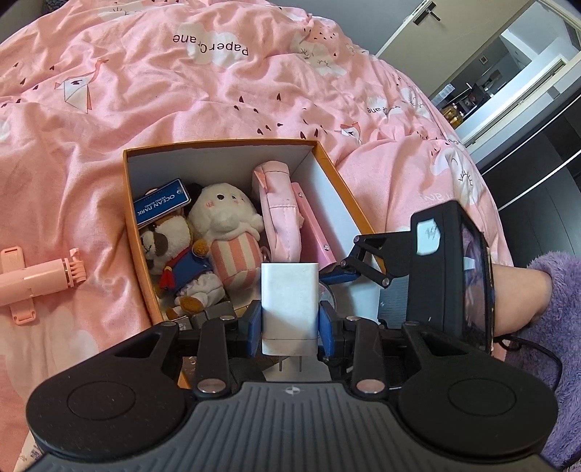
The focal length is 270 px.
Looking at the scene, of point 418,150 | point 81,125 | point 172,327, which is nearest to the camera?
point 172,327

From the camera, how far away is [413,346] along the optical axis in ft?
0.251

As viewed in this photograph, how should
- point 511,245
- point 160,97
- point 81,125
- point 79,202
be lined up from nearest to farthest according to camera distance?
point 79,202 → point 81,125 → point 160,97 → point 511,245

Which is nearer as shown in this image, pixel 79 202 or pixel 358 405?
pixel 358 405

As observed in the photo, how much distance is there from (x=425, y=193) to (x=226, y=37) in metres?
0.493

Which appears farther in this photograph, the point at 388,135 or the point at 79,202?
the point at 388,135

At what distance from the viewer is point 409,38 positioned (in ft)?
4.918

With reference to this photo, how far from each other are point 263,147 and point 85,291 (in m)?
0.229

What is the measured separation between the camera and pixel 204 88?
14.95 inches

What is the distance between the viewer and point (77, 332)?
0.596 feet

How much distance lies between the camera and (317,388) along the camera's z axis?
0.202ft

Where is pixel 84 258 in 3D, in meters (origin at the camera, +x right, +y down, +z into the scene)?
(-0.199, 0.015, 0.205)

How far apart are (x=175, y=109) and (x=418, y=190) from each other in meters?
0.383

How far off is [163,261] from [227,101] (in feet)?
0.984

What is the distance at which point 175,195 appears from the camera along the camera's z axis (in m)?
0.231

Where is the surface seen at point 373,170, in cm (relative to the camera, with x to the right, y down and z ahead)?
(13.2, -11.5, 41.2)

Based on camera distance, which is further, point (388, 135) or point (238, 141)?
point (388, 135)

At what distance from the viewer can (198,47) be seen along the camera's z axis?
40.4 cm

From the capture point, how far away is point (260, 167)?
0.913ft

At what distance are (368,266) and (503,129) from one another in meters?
2.159

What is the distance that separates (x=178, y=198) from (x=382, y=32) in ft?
7.114

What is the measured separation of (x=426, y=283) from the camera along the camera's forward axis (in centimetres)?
13.2

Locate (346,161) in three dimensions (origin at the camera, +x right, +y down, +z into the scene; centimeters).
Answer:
(9.3, -13.9, 44.1)
